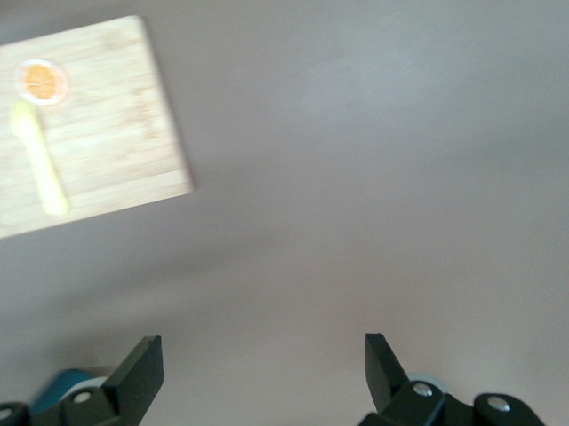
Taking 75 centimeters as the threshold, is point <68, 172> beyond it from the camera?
no
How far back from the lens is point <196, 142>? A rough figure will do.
49 centimeters
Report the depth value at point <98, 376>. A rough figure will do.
58 centimeters
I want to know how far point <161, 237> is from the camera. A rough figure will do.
52 centimeters
